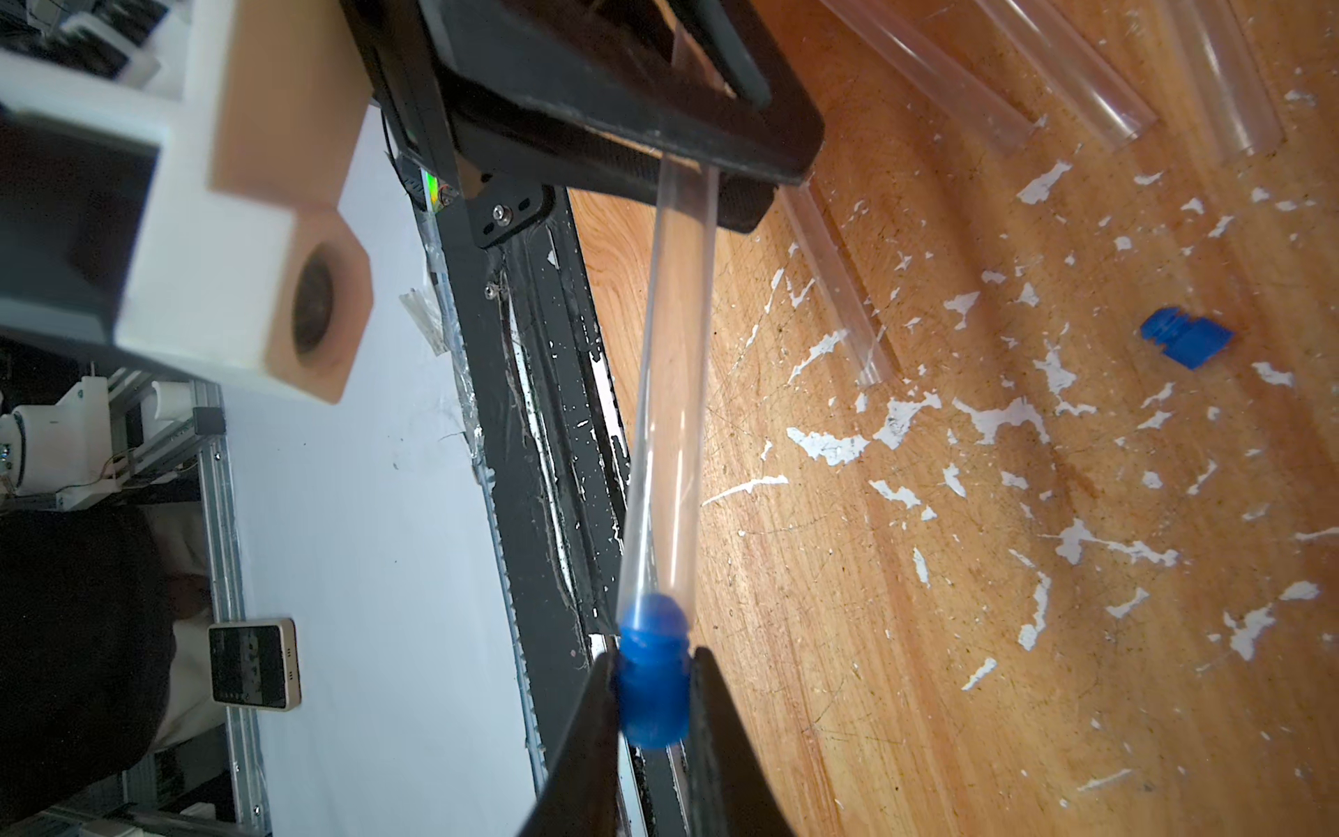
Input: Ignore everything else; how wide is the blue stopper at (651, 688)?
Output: about 1.3 centimeters
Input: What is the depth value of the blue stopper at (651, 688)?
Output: about 8.4 centimeters
